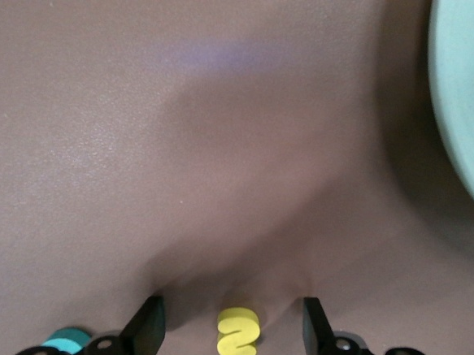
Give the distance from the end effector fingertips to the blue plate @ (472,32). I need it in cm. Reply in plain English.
The blue plate @ (472,32) is located 16.2 centimetres from the end effector's fingertips.
